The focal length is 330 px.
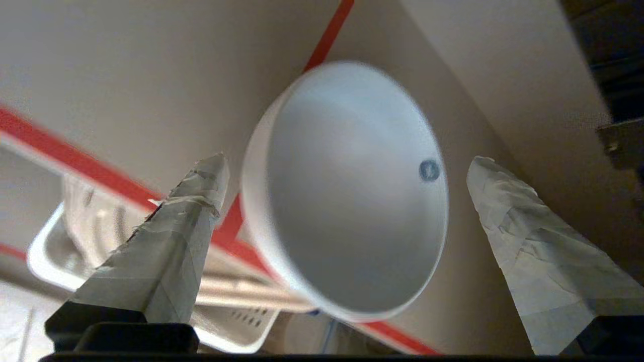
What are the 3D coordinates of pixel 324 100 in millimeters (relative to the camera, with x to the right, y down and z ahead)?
(2, -43, 169)

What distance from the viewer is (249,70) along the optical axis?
0.190 meters

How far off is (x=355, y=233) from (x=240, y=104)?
0.315 feet

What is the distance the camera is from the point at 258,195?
0.116 metres

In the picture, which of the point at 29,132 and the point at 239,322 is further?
the point at 239,322

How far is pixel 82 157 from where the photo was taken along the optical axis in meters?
0.134

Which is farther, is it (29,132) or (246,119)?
(246,119)

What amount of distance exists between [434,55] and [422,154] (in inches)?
7.43

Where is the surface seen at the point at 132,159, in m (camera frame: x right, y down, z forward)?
(-0.085, -0.011, 0.145)

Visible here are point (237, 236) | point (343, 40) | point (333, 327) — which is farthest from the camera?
point (333, 327)

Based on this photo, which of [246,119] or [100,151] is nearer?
[100,151]

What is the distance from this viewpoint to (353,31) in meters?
0.254

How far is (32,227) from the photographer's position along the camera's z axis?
0.436 metres

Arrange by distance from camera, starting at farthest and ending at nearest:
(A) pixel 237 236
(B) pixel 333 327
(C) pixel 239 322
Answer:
1. (B) pixel 333 327
2. (C) pixel 239 322
3. (A) pixel 237 236

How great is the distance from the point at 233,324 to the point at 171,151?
0.308 meters

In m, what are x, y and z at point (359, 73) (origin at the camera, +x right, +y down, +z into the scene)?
(0.019, -0.054, 0.159)

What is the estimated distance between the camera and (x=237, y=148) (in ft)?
0.583

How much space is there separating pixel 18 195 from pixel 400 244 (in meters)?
0.514

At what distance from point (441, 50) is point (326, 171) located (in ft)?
0.729

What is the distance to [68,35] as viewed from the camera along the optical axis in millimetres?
137

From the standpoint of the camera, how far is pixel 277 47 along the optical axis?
20.6 centimetres

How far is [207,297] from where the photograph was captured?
25.2cm

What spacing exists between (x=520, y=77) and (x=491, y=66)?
1.22 inches
